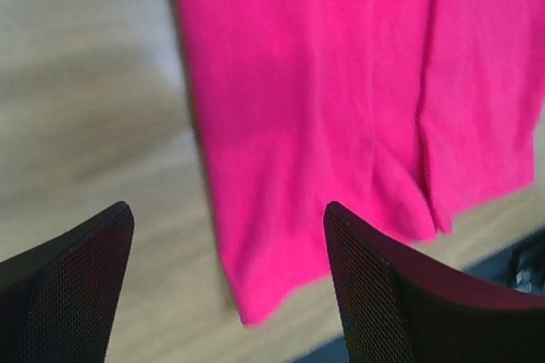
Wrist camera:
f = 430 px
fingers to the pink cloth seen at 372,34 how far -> ~5.2 in
